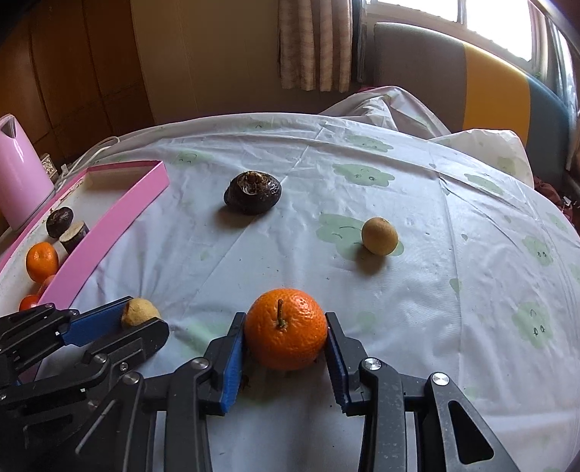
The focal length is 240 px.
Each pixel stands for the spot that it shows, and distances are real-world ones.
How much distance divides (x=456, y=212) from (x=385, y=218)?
0.089 meters

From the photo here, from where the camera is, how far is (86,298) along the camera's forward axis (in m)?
0.130

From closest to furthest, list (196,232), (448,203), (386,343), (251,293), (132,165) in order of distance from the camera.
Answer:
(386,343) < (251,293) < (196,232) < (448,203) < (132,165)

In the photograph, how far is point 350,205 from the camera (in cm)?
20.0

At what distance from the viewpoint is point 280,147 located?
0.286 m

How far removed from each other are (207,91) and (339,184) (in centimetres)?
138.8

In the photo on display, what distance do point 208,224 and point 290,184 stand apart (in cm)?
8.9

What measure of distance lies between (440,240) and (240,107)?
1344 mm

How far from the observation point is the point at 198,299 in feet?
0.442

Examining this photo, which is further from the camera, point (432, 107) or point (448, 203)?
point (432, 107)

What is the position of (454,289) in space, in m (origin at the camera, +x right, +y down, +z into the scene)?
(0.116, 0.034, 0.132)

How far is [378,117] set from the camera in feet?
1.523

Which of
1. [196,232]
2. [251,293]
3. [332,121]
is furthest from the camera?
[332,121]

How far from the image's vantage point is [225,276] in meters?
0.148

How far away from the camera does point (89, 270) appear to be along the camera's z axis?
14.3cm

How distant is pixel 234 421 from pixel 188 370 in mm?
43

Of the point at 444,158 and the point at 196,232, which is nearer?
the point at 196,232

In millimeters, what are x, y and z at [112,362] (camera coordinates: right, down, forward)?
(-79, 54, 70)

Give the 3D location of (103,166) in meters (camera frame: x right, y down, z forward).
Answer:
(-0.266, -0.109, 0.247)

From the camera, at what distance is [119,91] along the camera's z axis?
1.001 meters

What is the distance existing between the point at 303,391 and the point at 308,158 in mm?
238

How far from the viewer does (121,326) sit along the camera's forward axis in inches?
4.40
